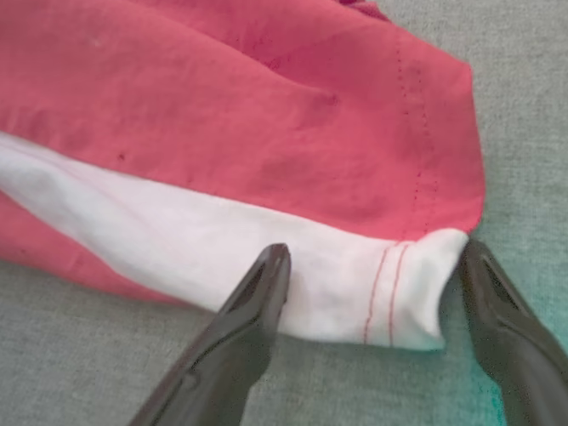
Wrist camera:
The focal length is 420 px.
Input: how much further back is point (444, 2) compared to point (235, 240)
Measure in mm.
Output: Around 33 mm, I think.
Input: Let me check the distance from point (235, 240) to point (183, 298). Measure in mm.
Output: Looks like 20 mm.
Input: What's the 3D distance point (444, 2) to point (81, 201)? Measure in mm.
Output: It's about 143 mm.
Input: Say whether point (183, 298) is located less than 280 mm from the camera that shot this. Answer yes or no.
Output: Yes.
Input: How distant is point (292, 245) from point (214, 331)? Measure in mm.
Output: Estimated: 36 mm.
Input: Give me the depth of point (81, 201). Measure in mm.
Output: It's roughly 138 mm from the lens.
